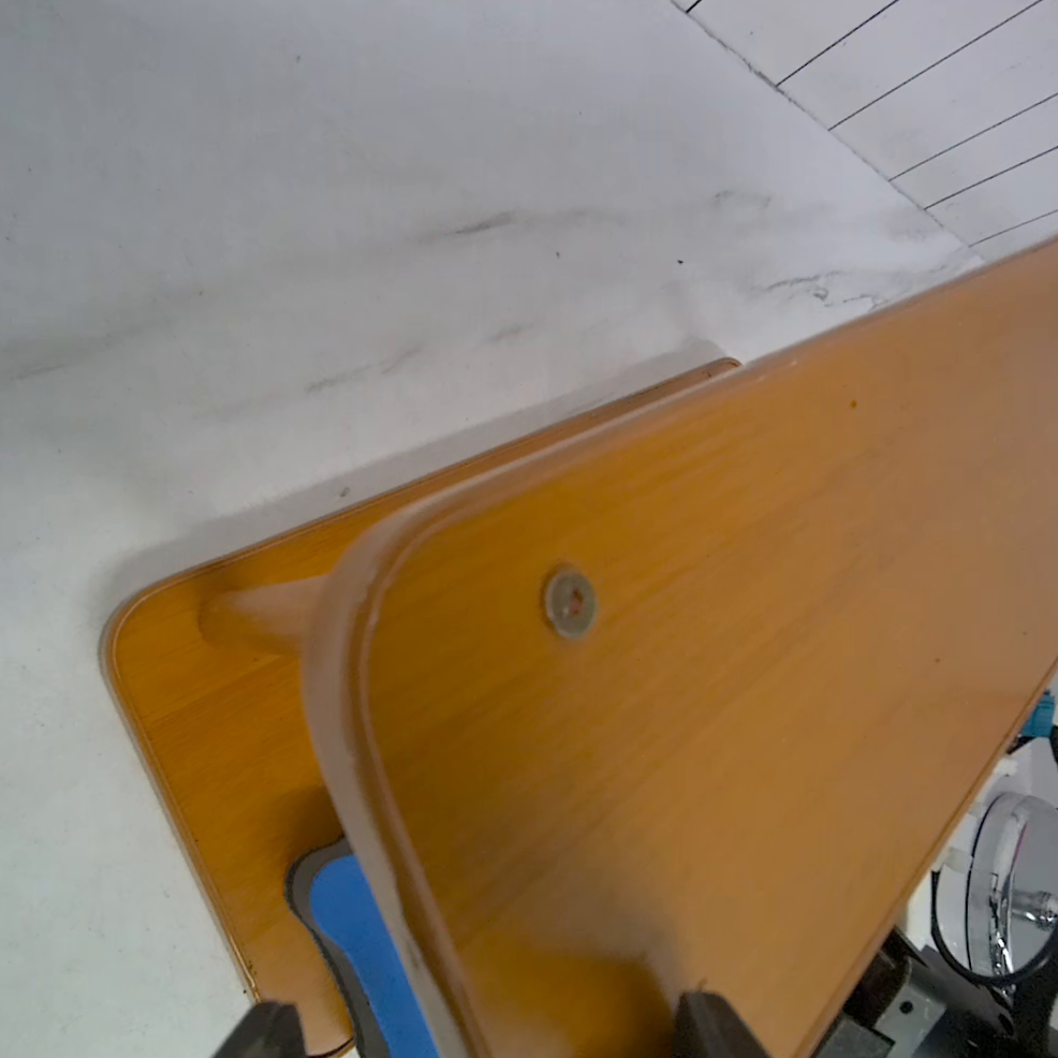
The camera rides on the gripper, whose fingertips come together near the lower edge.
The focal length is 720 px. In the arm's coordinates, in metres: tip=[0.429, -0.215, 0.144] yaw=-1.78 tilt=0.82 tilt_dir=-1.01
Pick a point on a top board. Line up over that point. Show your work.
Top board: pixel (794, 640)
Where the gripper would land: (188, 846)
Error right in the picture: about 0.051 m
Error up in the picture: about 0.048 m
Picture right, in the arm's axes = (cos(yaw), sin(yaw)) = (cos(-1.78), sin(-1.78)) = (-0.208, -0.978)
Picture up, in the arm's axes = (-sin(yaw), cos(yaw)) = (0.978, -0.208)
Move = error right * picture right + error up * picture up = 0.051 * (-0.208, -0.978) + 0.048 * (0.978, -0.208) = (0.036, -0.060) m
Target = tip + move = (0.429, -0.215) + (0.036, -0.060) = (0.465, -0.275) m
Distance to move = sqrt(0.036^2 + (-0.060)^2) = 0.070 m
Lined up to begin with (within 0.02 m)? 0.070 >= 0.02, so no
